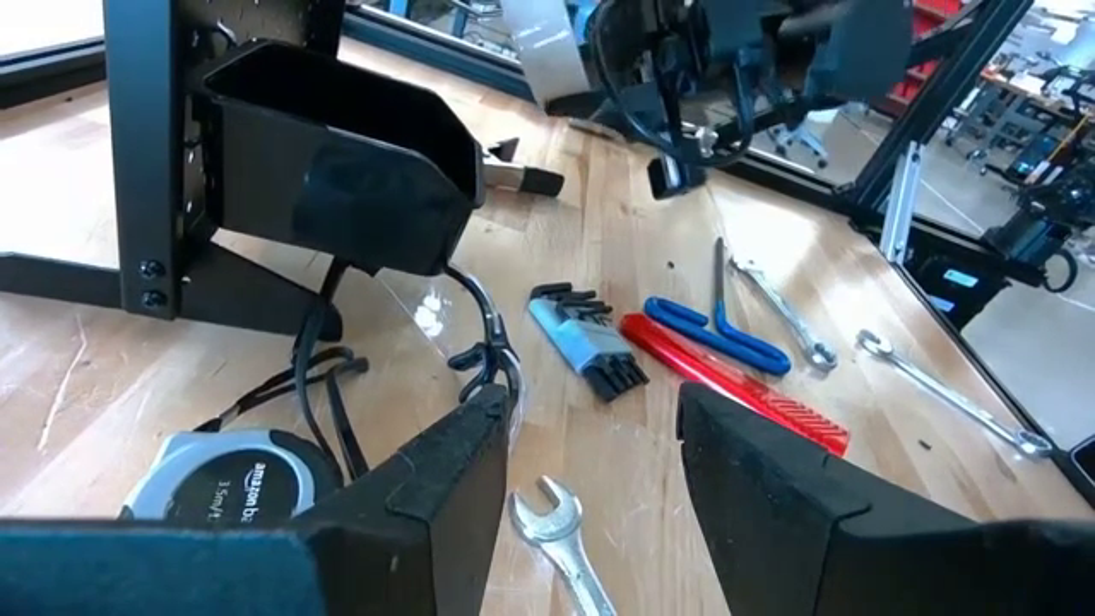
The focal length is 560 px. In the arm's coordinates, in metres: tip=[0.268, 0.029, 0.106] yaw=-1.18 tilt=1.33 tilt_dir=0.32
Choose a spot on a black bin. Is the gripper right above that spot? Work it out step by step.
Black bin: at (334, 163)
Spot straight below the gripper: below the picture
Offset right in the picture ≈ -0.087 m
Offset up in the picture ≈ 0.110 m
Picture right, in the arm's axes = (cos(yaw), sin(yaw)) = (cos(-1.18), sin(-1.18)) = (0.381, -0.925)
Picture up, in the arm's axes = (-sin(yaw), cos(yaw)) = (0.925, 0.381)
Move = offset right × picture right + offset up × picture up = -0.087 × (0.381, -0.925) + 0.110 × (0.925, 0.381) = (0.069, 0.122) m
Target = tip + move = (0.268, 0.029) + (0.069, 0.122) = (0.337, 0.151) m
Length of the move = √(0.069² + 0.122²) = 0.140 m
Lined up (within 0.02 m)? 0.140 ≥ 0.02, so no
